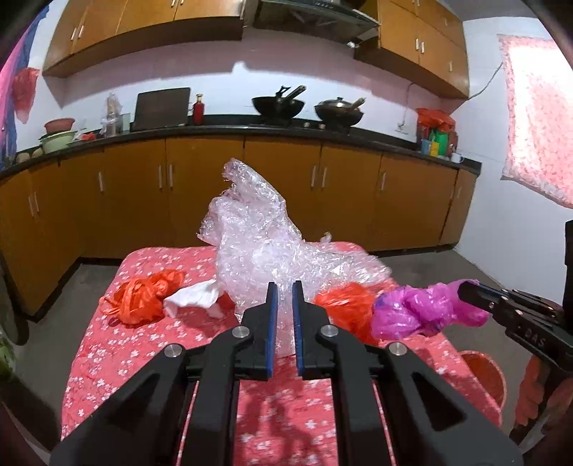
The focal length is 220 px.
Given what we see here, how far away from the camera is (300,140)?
101.4 centimetres

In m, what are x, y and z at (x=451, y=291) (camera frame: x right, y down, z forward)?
(0.151, 0.054, 0.155)

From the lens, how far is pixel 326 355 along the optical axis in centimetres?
6.8

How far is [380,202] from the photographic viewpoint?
49.51 inches

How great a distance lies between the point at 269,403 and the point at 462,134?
2.394 metres

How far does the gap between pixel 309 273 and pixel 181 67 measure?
174.3 cm

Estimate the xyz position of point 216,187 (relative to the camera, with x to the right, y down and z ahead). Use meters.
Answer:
(-0.340, -0.221, 1.026)

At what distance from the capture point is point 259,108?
3.712 feet

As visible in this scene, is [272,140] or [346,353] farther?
[272,140]

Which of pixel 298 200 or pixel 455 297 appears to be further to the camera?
pixel 298 200

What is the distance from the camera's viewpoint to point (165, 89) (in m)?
1.151

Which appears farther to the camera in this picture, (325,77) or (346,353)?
(325,77)

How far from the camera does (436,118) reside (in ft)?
4.694

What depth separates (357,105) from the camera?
100.5cm

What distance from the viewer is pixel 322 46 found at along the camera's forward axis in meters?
1.245

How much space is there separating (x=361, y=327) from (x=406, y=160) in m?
1.293

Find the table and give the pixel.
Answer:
(107, 358)

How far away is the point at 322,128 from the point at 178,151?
2.621ft
